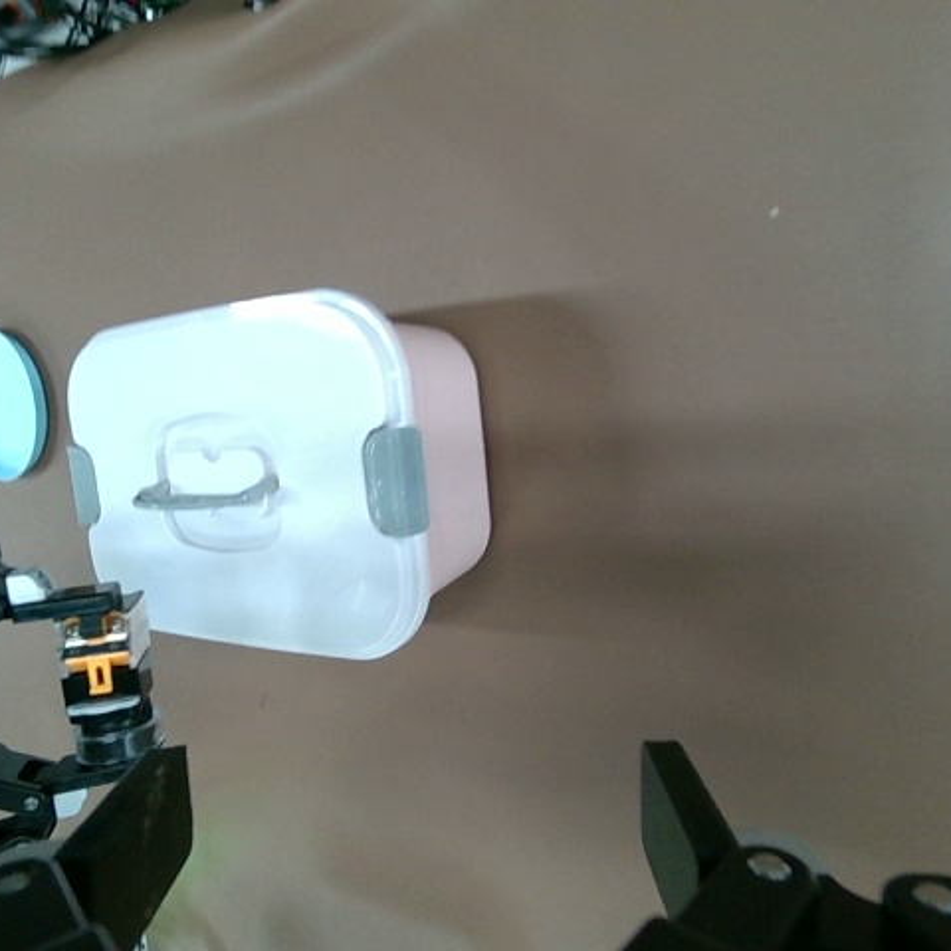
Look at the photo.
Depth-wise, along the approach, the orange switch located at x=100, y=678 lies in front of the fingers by 18.2 centimeters.
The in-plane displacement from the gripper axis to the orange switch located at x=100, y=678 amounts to 15.6 centimeters to the left and 5.3 centimeters down.
